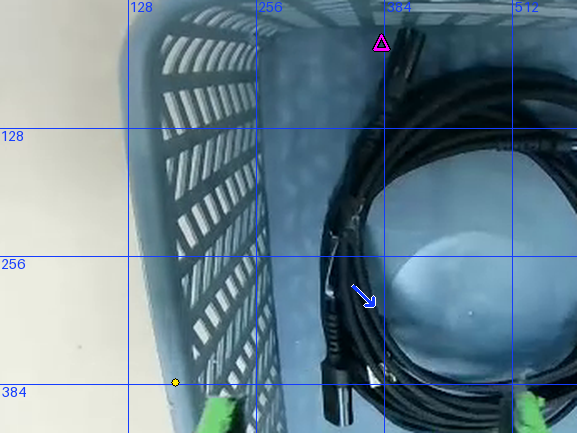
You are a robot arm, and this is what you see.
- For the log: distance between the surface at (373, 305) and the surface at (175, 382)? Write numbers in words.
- Twelve centimetres
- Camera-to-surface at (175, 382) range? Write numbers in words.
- Nineteen centimetres
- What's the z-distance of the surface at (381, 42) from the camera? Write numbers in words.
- Twenty-six centimetres
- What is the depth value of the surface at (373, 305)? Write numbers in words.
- Twenty-eight centimetres
